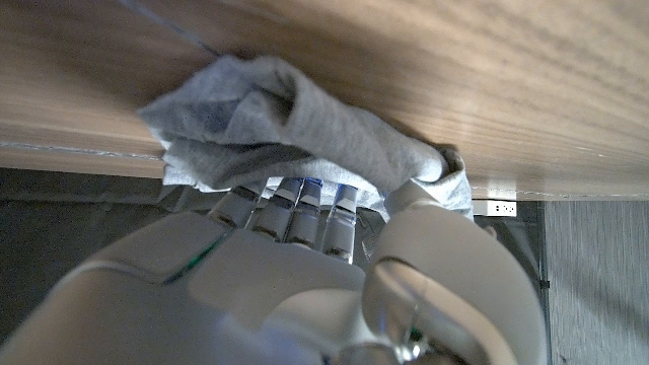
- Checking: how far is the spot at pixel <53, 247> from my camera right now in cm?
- 39.5 centimetres.
